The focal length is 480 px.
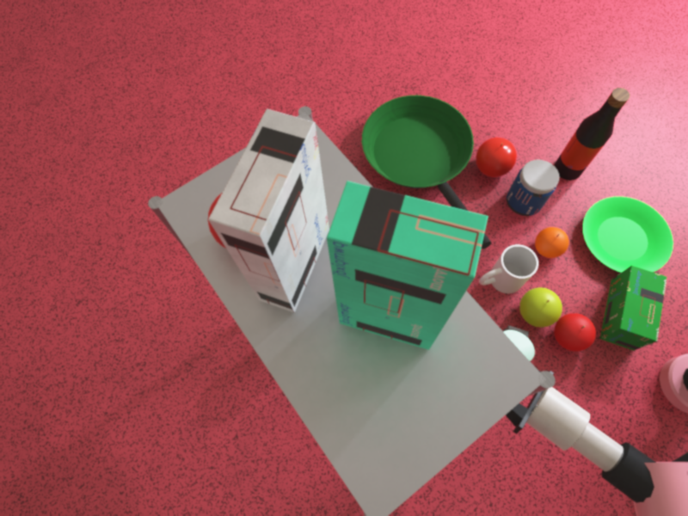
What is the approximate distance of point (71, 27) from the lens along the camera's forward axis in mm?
1259

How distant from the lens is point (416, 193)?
40.71 inches

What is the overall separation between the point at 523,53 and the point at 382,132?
0.42 m

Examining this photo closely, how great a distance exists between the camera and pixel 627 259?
957 mm

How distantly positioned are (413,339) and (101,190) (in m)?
0.90

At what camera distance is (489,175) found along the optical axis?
1013 millimetres

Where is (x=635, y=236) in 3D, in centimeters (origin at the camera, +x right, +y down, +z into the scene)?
(59.1, -4.3, 97.5)

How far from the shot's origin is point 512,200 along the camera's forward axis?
3.225ft

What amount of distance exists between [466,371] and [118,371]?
726 mm

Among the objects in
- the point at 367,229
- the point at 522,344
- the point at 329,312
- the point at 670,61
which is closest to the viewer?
the point at 367,229

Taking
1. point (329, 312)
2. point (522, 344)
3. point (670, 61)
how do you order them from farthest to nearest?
point (670, 61)
point (522, 344)
point (329, 312)

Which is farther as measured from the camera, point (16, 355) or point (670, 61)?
point (670, 61)

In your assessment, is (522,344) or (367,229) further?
(522,344)

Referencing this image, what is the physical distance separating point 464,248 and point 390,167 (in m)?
0.81

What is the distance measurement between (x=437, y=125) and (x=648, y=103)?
49.3 cm

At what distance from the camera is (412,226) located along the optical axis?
274 mm

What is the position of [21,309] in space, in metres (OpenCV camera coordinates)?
(-0.645, 0.102, 0.960)

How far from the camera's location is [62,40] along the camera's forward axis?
4.071ft

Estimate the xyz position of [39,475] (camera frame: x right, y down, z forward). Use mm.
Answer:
(-533, 380, 840)

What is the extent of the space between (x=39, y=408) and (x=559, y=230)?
40.62 inches

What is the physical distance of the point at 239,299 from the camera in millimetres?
459

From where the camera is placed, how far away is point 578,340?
0.84 meters
